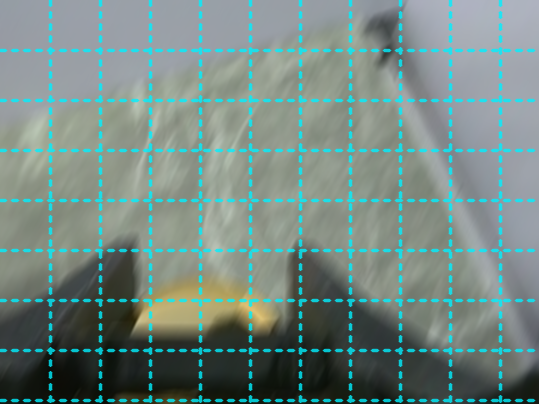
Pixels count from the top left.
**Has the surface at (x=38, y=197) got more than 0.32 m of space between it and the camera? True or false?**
true

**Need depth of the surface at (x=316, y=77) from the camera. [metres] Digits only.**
0.431

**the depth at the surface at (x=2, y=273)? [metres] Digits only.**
0.382

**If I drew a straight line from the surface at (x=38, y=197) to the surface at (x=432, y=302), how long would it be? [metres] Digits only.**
0.253

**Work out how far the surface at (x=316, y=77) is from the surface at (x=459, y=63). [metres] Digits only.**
0.092

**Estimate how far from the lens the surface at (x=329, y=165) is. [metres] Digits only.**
0.410

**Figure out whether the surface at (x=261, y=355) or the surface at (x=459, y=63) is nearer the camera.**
surface at (x=261, y=355)

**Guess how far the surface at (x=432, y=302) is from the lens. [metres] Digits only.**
0.381

